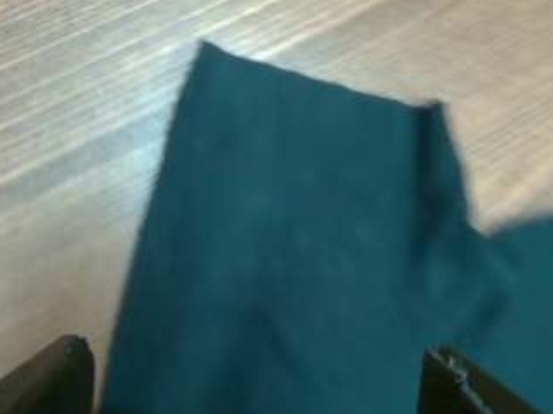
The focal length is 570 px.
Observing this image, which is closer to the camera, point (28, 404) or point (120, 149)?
point (28, 404)

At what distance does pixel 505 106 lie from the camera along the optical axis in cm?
26.6

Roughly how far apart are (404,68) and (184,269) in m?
0.14

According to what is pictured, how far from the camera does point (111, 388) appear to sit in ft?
0.73

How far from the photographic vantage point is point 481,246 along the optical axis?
255 millimetres

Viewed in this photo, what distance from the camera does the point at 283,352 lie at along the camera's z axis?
236 millimetres

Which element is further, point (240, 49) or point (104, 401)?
point (240, 49)

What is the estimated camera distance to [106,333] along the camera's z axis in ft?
0.74

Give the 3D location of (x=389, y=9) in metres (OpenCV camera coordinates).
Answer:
(0.053, -0.093, 0.261)

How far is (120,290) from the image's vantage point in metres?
0.23

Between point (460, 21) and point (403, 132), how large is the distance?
0.07 metres

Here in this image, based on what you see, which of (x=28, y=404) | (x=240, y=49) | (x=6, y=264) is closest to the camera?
(x=28, y=404)

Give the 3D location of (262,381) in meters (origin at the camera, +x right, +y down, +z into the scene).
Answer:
(-0.006, 0.070, 0.233)

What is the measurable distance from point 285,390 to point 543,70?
0.19m

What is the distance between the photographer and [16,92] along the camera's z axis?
228mm

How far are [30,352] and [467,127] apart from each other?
21.1 centimetres

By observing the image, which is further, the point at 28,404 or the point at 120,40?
the point at 120,40

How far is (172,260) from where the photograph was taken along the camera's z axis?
23.2 centimetres

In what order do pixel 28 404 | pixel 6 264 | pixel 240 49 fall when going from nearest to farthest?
1. pixel 28 404
2. pixel 6 264
3. pixel 240 49

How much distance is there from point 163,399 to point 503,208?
0.17 metres

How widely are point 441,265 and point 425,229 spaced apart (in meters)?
0.02

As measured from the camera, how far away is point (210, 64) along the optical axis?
9.59 inches

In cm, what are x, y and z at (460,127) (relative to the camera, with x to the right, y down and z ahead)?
(8.5, -3.7, 26.1)
